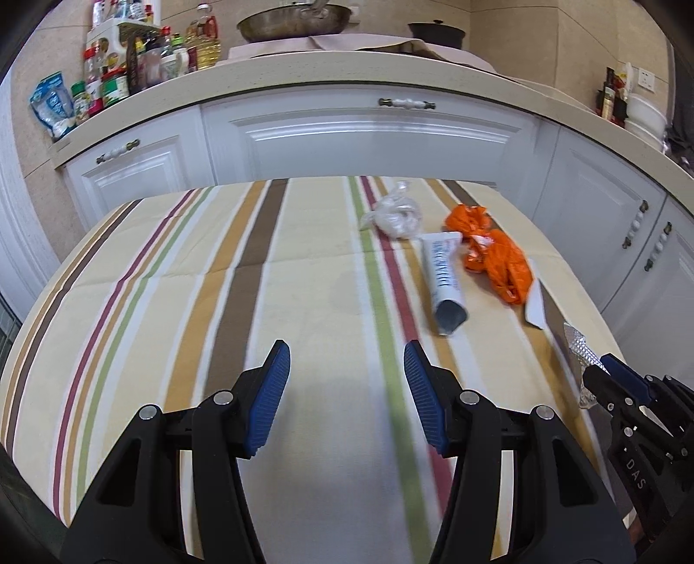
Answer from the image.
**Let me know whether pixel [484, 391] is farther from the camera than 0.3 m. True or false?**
false

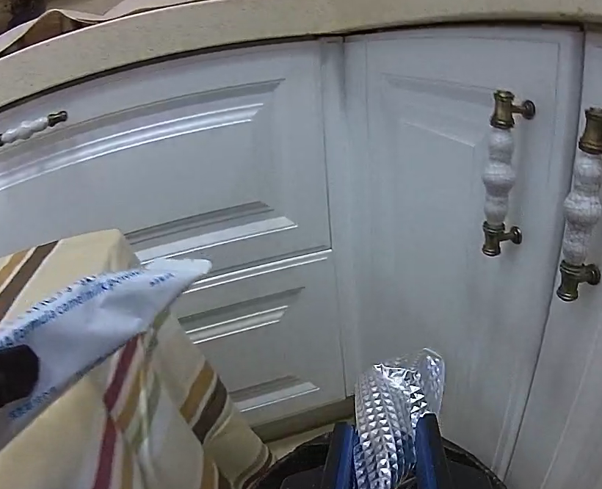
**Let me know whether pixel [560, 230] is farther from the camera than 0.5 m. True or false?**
false

